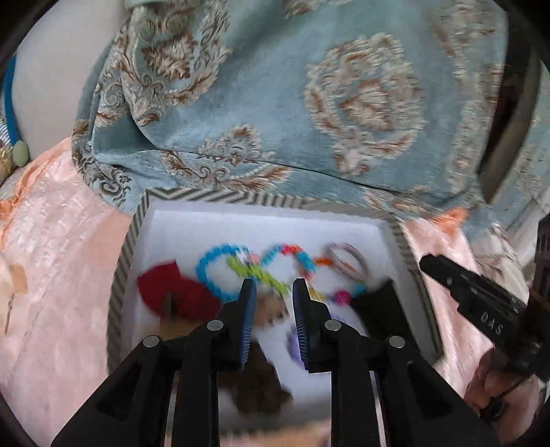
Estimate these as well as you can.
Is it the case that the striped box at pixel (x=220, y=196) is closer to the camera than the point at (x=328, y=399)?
Nope

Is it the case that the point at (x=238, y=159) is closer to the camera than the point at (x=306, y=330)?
Nope

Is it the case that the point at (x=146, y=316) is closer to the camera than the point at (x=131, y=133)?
Yep

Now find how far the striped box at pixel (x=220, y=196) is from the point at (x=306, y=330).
18.1 cm

